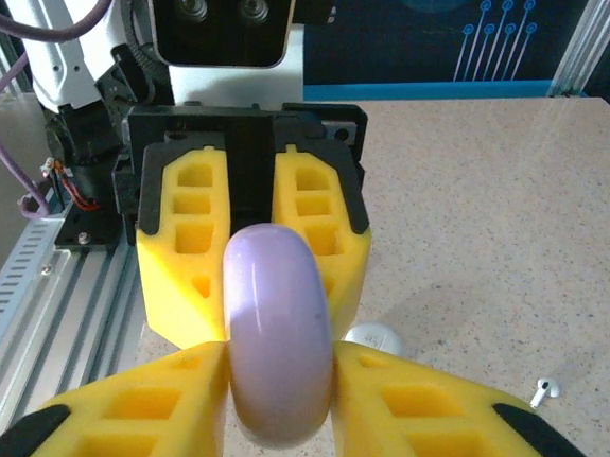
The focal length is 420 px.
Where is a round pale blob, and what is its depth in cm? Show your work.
Position in the image: (274, 294)
Endpoints: (229, 340), (330, 330)
Apparent span = √((330 − 229)² + (340 − 330)²) = 101 px
Real span ≈ 2.0 cm
Depth = focal length × real span ÷ apparent span = 420 × 2.0 ÷ 101 = 8.3 cm
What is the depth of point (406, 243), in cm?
47.3
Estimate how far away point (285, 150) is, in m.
0.140
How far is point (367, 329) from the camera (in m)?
0.370
